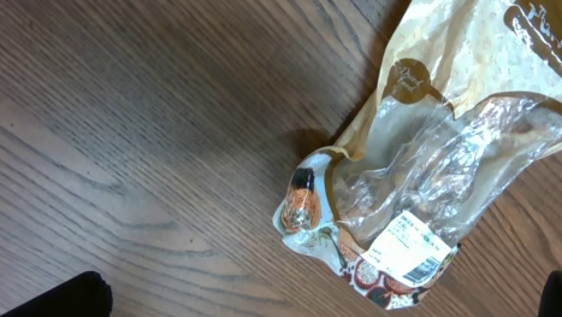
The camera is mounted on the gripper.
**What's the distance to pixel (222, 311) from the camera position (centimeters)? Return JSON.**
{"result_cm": 27.3}

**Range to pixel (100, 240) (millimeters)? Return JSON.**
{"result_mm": 250}

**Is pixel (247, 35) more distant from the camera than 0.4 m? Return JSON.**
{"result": false}

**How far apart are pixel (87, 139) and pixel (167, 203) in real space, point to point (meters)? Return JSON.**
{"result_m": 0.056}

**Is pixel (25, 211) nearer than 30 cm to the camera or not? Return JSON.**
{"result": true}

